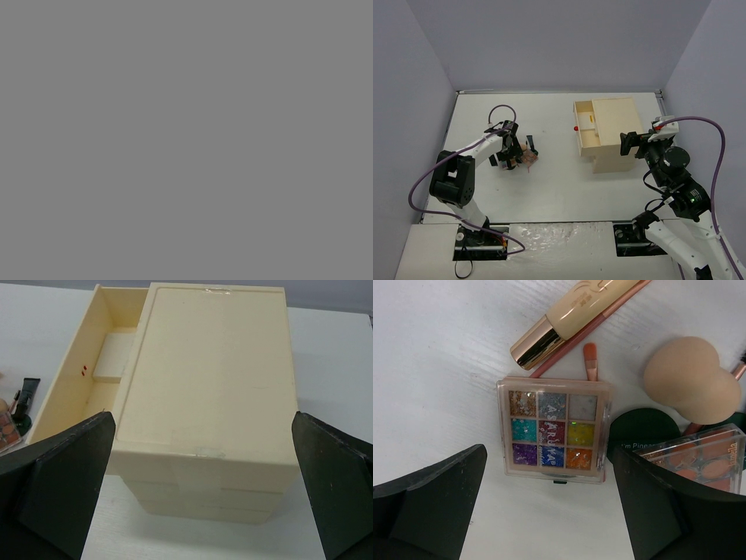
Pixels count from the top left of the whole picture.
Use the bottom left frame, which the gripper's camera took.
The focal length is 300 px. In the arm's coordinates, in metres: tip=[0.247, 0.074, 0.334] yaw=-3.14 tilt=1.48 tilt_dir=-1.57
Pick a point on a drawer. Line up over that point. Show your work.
Drawer: pixel (101, 371)
Where the gripper would land: (207, 531)
Gap right in the picture ≈ -0.128 m
Gap up in the picture ≈ 0.150 m
Picture right, in the arm's axes = (cos(yaw), sin(yaw)) = (cos(-3.14), sin(-3.14)) = (-1.000, -0.002)
Picture up, in the arm's axes = (-sin(yaw), cos(yaw)) = (0.002, -1.000)
Move = gap right × picture right + gap up × picture up = -0.128 × (-1.000, -0.002) + 0.150 × (0.002, -1.000) = (0.128, -0.150) m
New position = tip + move = (0.247, 0.074) + (0.128, -0.150) = (0.375, -0.076) m
Distance to move = √(0.128² + (-0.150)²) = 0.197 m
Lined up before the move (within 0.02 m)? 0.197 ≥ 0.02, so no
